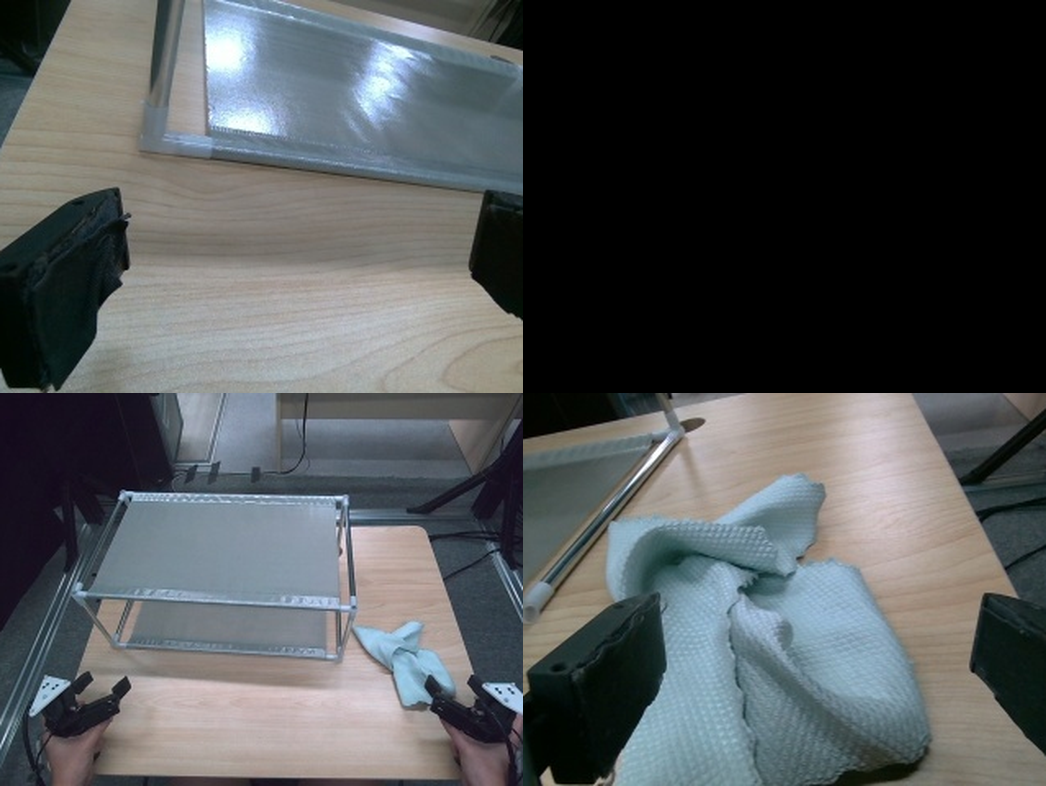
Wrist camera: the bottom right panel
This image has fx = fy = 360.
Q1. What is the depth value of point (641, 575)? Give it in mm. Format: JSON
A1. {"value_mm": 181}

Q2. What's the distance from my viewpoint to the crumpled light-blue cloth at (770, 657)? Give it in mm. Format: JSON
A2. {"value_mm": 125}

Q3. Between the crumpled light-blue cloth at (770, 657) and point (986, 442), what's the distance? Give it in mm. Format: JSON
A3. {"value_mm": 1840}

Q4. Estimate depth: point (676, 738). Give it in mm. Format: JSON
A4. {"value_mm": 129}

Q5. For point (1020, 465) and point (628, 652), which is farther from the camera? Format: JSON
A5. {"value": "point (1020, 465)"}

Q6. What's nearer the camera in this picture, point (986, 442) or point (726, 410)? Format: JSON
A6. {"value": "point (726, 410)"}

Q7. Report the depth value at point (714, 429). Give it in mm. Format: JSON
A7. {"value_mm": 388}

